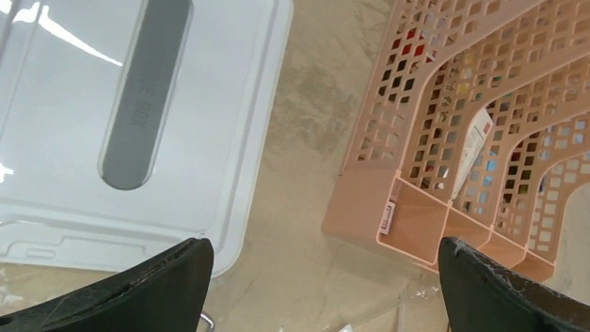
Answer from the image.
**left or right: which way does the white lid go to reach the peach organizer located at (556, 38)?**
right

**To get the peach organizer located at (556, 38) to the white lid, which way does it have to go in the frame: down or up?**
down

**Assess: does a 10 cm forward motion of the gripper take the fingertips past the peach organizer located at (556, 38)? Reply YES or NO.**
NO.

